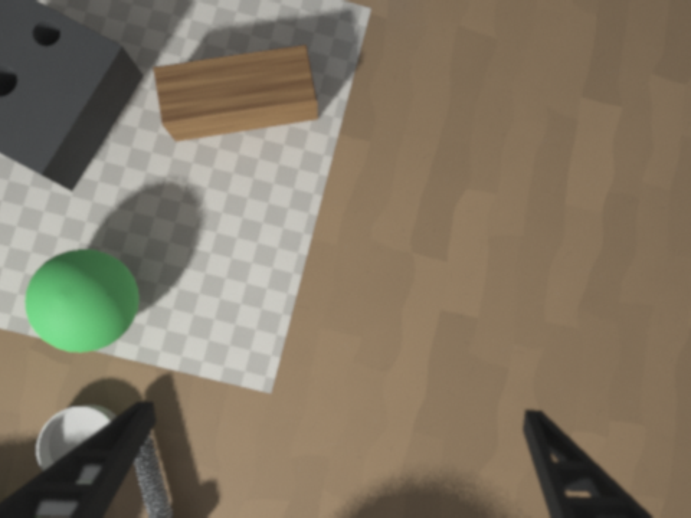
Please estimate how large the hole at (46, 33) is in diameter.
1.8 centimeters
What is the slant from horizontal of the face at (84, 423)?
0 degrees
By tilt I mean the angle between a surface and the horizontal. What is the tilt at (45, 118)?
0 degrees
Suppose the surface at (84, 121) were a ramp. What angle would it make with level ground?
89 degrees
